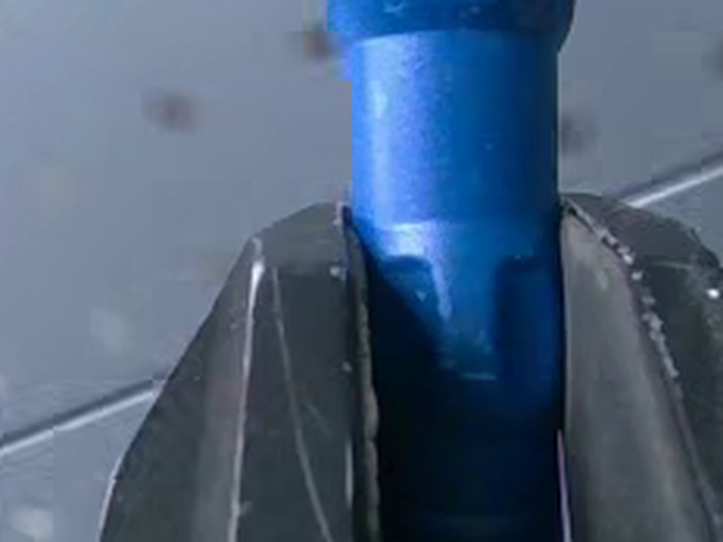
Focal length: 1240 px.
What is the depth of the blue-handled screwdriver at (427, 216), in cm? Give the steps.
Physical size: about 1.5 cm
Edge pixels: (350, 218), (559, 214)
Size in the image = sqrt((559 - 350)^2 + (218 - 214)^2) = 209 px
Depth = focal length * physical size / size in the image = 1240 * 1.5 / 209 = 8.9 cm
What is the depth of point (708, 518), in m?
0.064
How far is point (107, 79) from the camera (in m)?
0.169
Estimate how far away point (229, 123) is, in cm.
16.5
